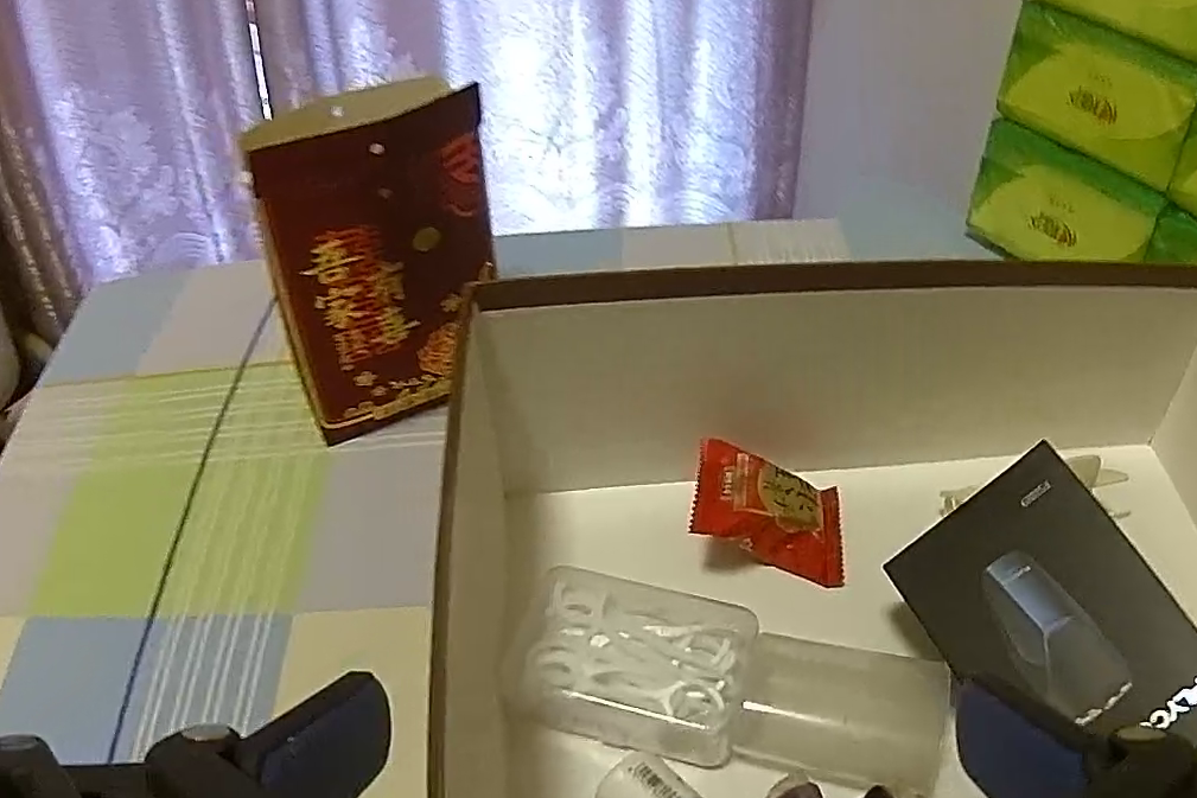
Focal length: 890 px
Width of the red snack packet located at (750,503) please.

36 mm

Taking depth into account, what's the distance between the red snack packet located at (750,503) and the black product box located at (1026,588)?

116 mm

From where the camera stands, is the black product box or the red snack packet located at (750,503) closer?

The black product box

